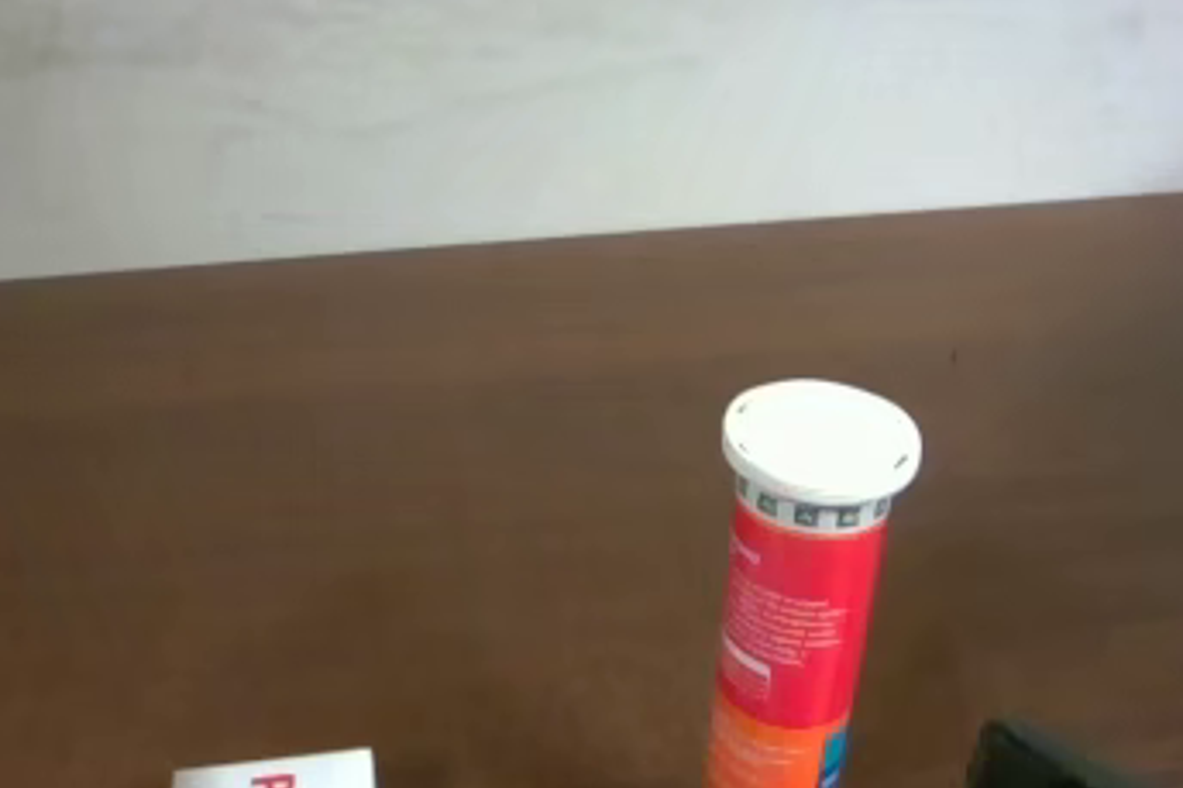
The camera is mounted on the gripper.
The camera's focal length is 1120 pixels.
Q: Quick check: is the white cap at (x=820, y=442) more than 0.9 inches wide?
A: Yes.
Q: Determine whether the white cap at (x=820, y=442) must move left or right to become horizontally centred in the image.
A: left
